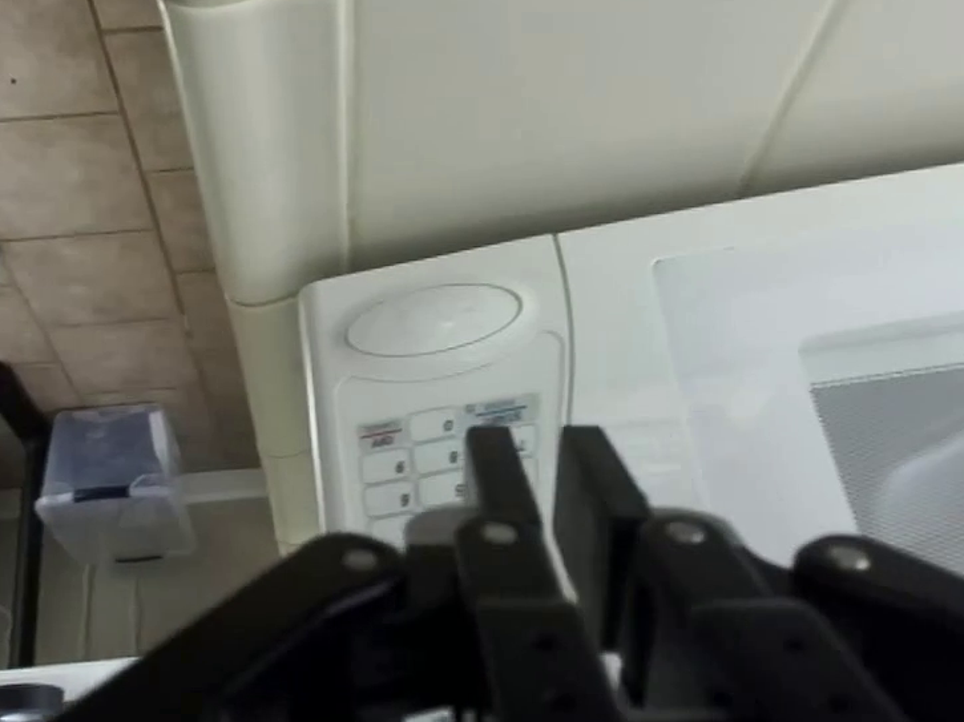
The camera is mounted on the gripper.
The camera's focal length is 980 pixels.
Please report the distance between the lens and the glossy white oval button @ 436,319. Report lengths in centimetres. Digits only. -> 35.0
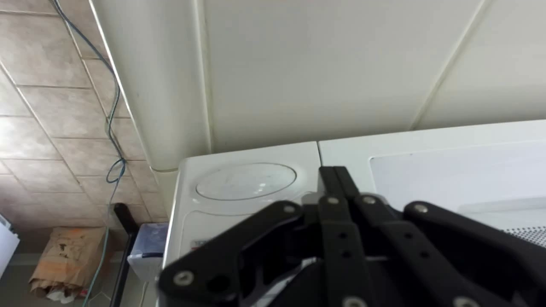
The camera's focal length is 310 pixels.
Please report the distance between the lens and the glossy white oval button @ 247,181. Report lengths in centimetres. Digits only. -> 19.7
